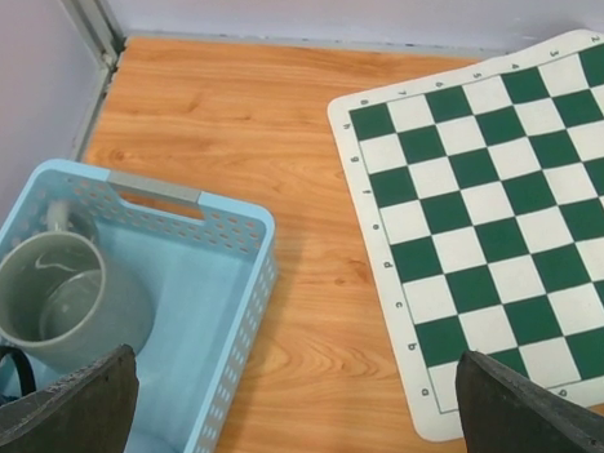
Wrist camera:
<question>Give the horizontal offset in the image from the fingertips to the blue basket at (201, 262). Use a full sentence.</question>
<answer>Centering the tool tip on the blue basket at (201, 262) calls for a sideways translation of 3.4 inches to the left.</answer>
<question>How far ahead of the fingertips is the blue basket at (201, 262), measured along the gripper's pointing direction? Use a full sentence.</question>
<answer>Along the tool axis, the blue basket at (201, 262) sits beyond the tool tip by 9.9 inches.</answer>
